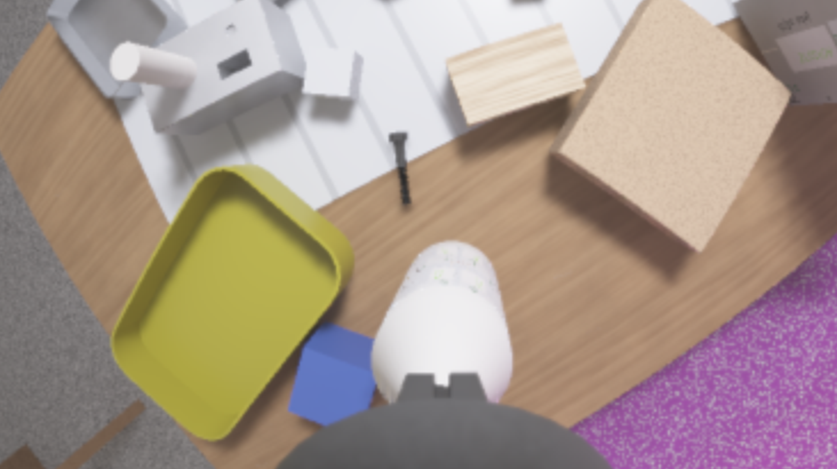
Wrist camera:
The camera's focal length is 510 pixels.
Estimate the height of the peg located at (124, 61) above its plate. 6.7 cm.
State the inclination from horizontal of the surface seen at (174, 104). 1 degree.
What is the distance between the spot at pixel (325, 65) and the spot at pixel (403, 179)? 9.8 cm.
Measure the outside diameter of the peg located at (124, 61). 2.2 cm.
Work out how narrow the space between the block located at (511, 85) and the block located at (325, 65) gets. 6.1 cm.
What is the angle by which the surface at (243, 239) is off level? 0 degrees.
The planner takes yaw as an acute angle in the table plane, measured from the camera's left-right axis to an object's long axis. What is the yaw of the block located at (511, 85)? 20 degrees.
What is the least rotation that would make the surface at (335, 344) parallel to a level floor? 89 degrees.
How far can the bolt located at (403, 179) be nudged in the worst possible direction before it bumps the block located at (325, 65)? 3.5 cm.
